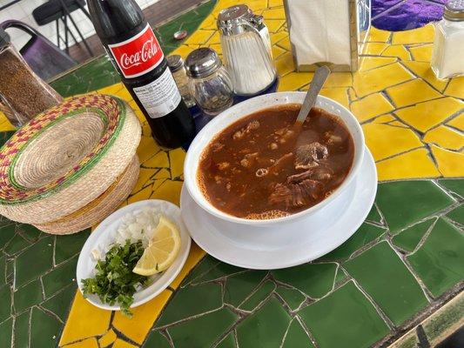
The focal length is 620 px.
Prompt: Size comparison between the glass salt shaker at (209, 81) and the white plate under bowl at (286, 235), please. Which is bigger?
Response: The white plate under bowl.

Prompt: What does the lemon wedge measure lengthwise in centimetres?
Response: 6.8cm.

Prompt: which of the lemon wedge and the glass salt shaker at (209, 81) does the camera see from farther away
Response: The glass salt shaker.

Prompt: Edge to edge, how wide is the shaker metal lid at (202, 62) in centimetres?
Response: 4.6cm.

